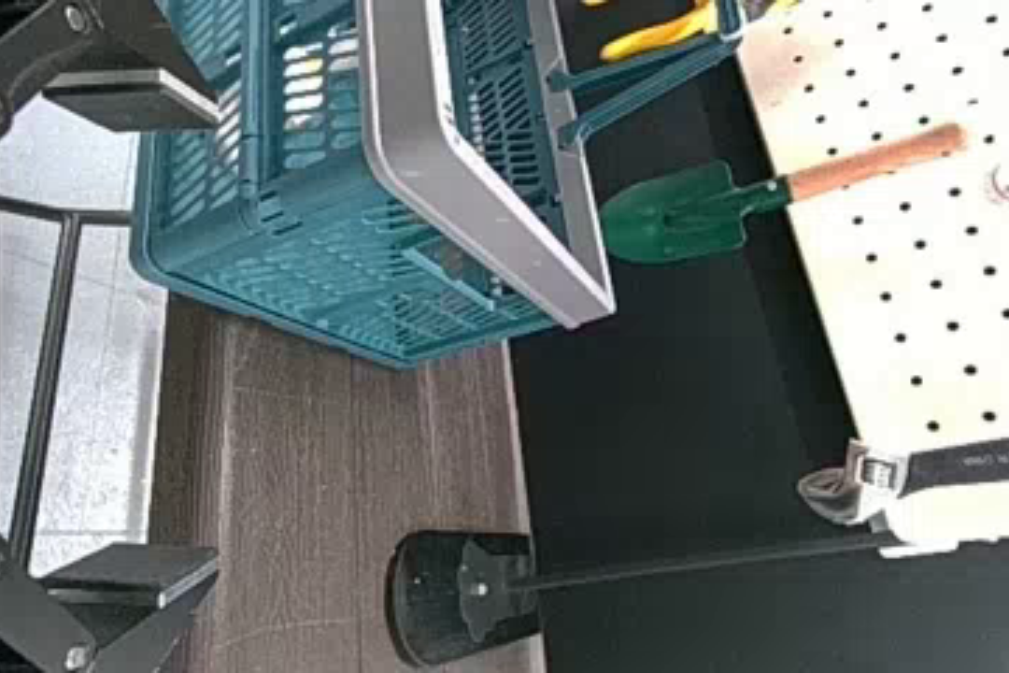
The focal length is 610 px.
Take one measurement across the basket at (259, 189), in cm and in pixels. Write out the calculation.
Actual span ≈ 24.5 cm
Edge pixels: (138, 183), (587, 183)
Span in pixels = 587 − 138 = 449 px
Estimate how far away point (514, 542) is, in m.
0.493
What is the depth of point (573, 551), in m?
0.498
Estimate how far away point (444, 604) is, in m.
0.391
